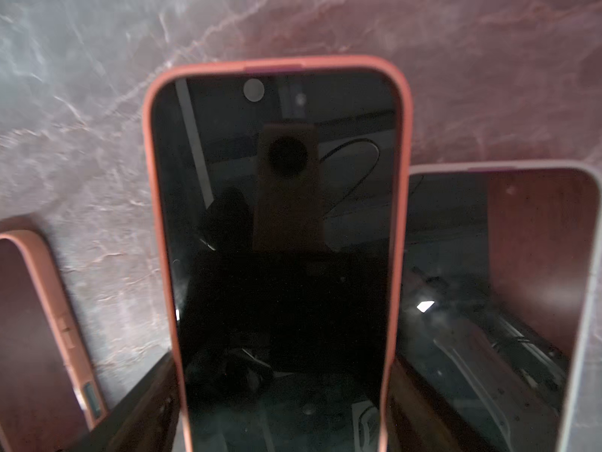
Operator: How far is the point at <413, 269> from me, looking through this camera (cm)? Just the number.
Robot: 11.3
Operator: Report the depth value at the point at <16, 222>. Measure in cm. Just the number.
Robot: 13.1
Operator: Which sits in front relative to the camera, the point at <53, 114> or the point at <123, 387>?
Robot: point at <53, 114>
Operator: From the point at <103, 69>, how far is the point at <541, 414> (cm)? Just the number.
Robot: 24.7
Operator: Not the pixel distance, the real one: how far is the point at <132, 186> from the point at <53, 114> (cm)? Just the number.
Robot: 5.4
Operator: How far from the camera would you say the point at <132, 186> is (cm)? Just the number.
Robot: 12.2
